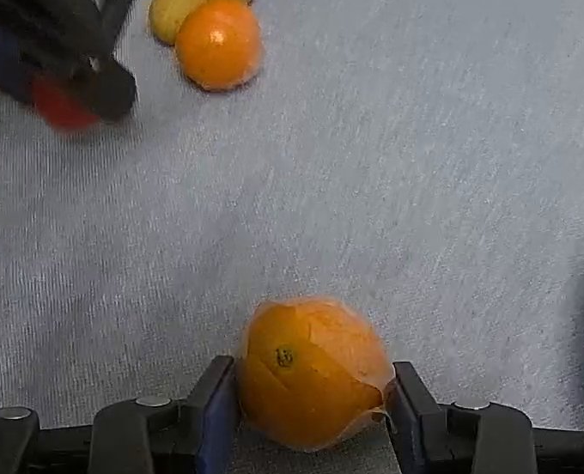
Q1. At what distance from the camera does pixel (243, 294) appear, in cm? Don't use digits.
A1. Twenty-one centimetres

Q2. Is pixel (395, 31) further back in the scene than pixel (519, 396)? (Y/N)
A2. Y

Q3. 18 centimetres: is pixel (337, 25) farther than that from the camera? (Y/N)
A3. Y

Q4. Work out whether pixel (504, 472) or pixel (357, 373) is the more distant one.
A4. Pixel (357, 373)

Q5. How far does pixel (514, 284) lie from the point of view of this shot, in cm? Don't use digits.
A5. Twenty centimetres

